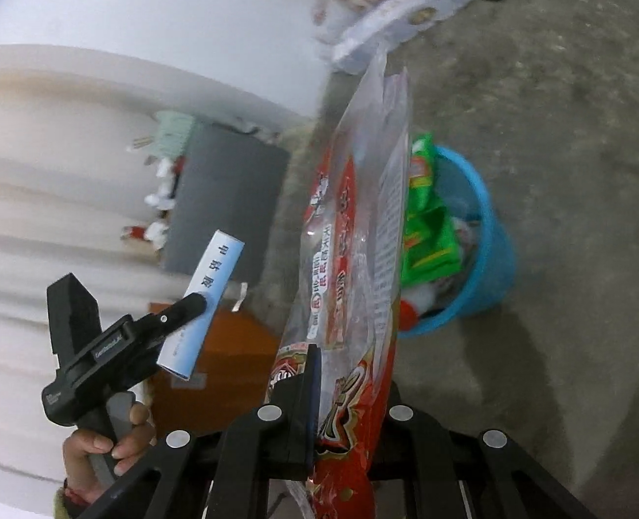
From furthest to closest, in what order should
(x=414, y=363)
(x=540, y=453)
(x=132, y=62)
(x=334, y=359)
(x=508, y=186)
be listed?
1. (x=132, y=62)
2. (x=414, y=363)
3. (x=508, y=186)
4. (x=540, y=453)
5. (x=334, y=359)

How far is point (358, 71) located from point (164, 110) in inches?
26.44

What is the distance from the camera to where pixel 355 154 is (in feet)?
0.444

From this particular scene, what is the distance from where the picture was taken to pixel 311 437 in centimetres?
7.4

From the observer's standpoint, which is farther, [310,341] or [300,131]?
[300,131]

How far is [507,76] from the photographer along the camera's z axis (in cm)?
41.1

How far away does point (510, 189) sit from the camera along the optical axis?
39.4 centimetres

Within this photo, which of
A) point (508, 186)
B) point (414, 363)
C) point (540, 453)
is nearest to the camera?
point (540, 453)

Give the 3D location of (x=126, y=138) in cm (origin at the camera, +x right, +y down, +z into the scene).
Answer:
(-78.2, -50.3, 97.9)

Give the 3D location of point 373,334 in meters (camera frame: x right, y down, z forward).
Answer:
(0.017, 0.024, 0.094)

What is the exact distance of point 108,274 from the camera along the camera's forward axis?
93.0cm

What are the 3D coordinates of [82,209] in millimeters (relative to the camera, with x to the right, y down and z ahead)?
(-970, -226, 948)

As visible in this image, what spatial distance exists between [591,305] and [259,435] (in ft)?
1.342

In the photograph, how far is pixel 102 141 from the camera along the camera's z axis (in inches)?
36.60

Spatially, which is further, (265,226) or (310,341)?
(265,226)

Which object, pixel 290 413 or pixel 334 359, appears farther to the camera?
pixel 334 359

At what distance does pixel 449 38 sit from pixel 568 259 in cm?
59.2

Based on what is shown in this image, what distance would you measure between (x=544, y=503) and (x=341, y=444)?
0.060m

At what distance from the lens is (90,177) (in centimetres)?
93.8

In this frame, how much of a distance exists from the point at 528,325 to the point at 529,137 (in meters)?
0.298

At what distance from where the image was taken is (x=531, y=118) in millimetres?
370

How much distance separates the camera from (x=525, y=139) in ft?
1.239

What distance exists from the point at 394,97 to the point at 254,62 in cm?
98.1
